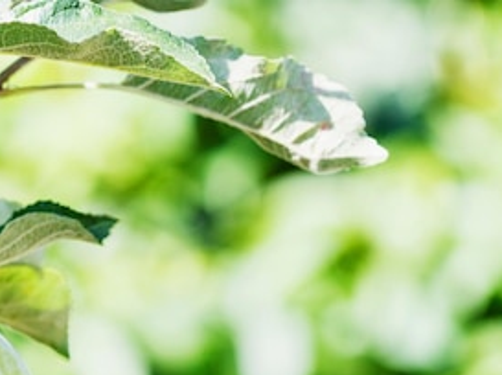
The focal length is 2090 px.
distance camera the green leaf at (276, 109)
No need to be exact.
25 in.
